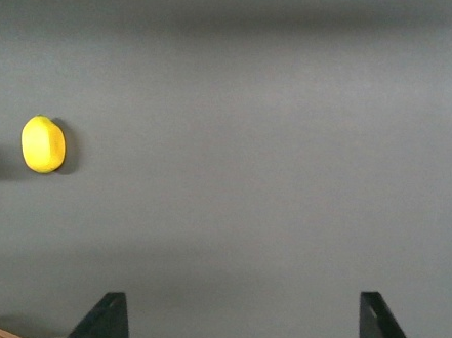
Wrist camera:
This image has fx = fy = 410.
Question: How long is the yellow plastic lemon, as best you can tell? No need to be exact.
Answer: 0.08 meters

